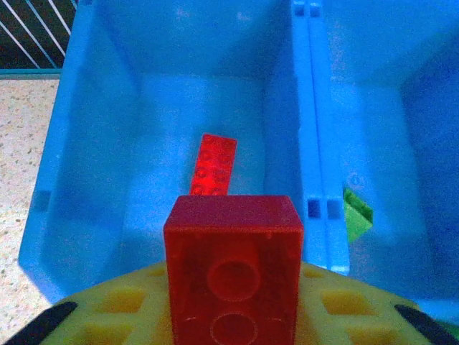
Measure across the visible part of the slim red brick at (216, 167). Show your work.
Real size ≈ 3.1 cm
Endpoints: (195, 163), (231, 171)
Apparent size = √((231 - 195)² + (171 - 163)²) = 37 px
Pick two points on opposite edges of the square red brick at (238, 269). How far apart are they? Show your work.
Real size ≈ 2.9 cm
Endpoints: (167, 269), (299, 269)
Apparent size = 299 - 167 = 132 px
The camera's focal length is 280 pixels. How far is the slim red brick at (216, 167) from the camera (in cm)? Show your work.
Depth = focal length × real size / apparent size = 280 × 3.1 / 37 = 23.5 cm
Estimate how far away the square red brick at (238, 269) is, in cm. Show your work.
Depth = focal length × real size / apparent size = 280 × 2.9 / 132 = 6.2 cm
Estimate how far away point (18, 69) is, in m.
0.302
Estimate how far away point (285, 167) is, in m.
0.188
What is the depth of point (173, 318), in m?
0.064
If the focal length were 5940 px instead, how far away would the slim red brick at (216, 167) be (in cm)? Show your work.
Depth = focal length × real size / apparent size = 5940 × 3.1 / 37 = 497.7 cm
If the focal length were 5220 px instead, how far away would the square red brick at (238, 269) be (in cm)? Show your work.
Depth = focal length × real size / apparent size = 5220 × 2.9 / 132 = 114.7 cm
